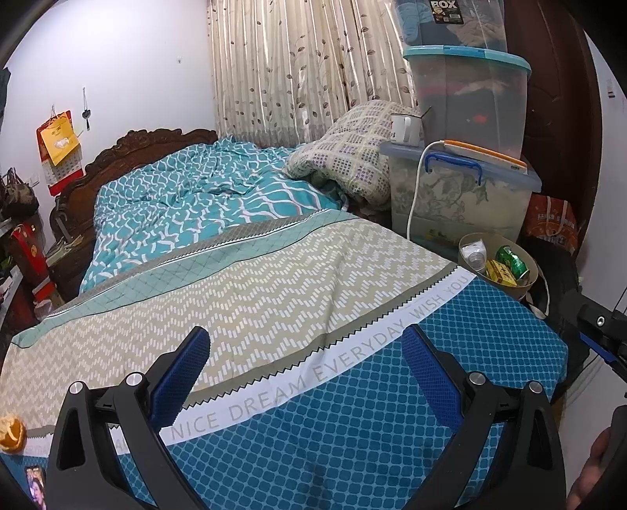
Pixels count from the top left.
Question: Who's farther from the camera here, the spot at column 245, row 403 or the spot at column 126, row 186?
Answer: The spot at column 126, row 186

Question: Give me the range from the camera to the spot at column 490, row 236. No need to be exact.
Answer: 486 millimetres

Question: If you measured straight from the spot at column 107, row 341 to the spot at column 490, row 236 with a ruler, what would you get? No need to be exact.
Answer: 887 millimetres

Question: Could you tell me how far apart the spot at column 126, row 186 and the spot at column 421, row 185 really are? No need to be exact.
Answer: 1950 millimetres

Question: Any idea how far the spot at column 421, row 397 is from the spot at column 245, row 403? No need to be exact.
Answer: 195 millimetres

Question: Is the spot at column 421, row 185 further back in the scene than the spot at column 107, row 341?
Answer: Yep

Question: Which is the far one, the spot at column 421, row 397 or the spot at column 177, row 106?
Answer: The spot at column 177, row 106

